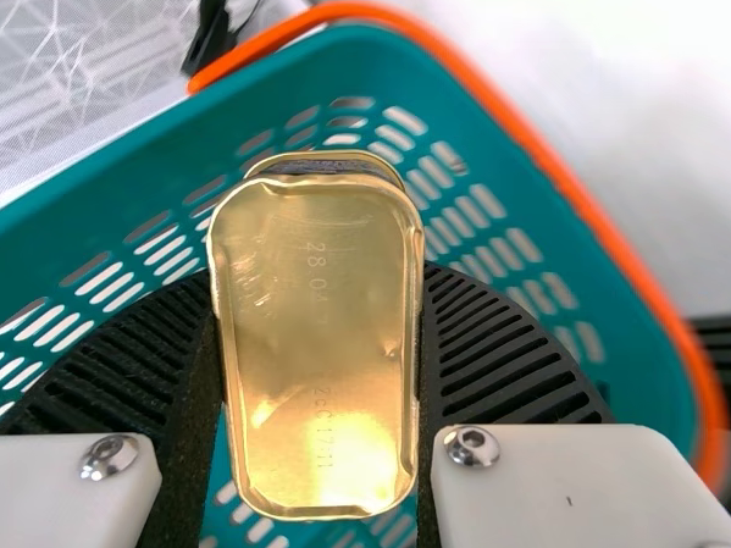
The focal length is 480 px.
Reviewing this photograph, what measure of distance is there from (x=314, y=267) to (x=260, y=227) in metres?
0.015

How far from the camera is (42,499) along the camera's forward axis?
6.1cm

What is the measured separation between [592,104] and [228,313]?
0.348 m

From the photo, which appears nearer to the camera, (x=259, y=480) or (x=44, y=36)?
(x=259, y=480)

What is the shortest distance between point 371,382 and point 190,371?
0.043 meters

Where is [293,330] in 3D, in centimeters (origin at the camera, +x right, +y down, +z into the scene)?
(-1.7, 1.3, 11.1)

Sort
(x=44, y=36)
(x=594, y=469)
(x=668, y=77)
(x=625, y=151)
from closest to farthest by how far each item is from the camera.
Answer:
(x=594, y=469)
(x=668, y=77)
(x=625, y=151)
(x=44, y=36)

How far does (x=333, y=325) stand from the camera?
11.1 centimetres

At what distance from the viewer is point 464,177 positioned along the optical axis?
276 mm

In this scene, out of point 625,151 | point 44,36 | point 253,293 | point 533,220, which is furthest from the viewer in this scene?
point 44,36

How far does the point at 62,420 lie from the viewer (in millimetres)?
79

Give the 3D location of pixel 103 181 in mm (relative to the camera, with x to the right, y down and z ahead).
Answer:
(-107, -38, 190)

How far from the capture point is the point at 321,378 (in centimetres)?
11.5

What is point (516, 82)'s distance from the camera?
0.395 metres

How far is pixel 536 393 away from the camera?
87 mm

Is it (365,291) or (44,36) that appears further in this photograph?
(44,36)

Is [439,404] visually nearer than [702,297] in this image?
Yes

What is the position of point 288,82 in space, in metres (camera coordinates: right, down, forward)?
(-0.035, -0.087, 0.212)

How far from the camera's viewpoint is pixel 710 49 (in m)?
0.277

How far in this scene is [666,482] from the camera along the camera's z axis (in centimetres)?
6.3

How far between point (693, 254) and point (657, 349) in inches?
6.99

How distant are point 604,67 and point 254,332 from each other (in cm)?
33.4

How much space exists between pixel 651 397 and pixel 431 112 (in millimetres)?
183
